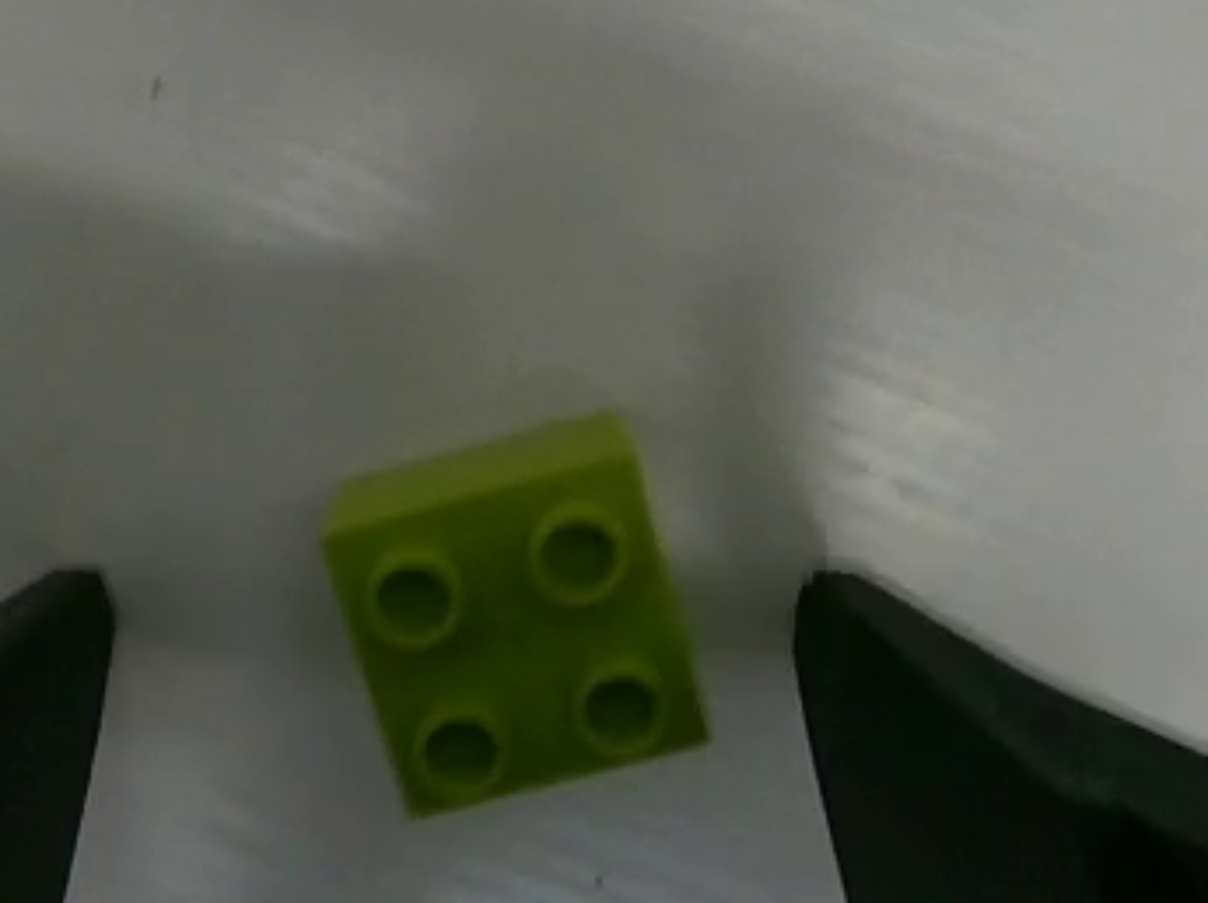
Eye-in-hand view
The span of the small yellow-green plastic brick seen at (498,572) from edge to edge is 31 mm.
The camera is separated from the small yellow-green plastic brick seen at (498,572) by 133 mm.
